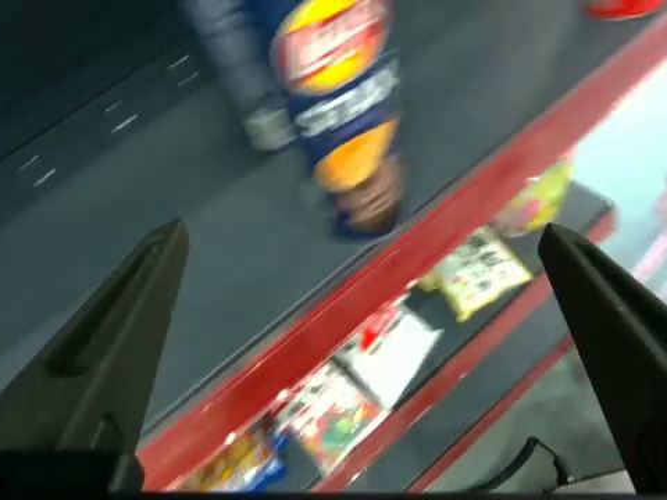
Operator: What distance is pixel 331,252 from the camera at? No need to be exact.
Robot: Approx. 33 cm
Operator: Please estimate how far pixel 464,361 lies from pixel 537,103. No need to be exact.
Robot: Approx. 45 cm
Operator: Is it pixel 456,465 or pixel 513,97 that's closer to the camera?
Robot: Pixel 513,97
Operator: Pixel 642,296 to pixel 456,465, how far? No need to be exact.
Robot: Approx. 108 cm
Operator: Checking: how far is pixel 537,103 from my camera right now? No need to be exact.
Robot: Approx. 38 cm
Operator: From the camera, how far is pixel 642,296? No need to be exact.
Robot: Approx. 10 cm
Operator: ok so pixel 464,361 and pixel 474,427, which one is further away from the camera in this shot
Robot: Pixel 474,427
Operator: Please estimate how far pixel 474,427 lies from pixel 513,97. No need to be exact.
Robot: Approx. 82 cm
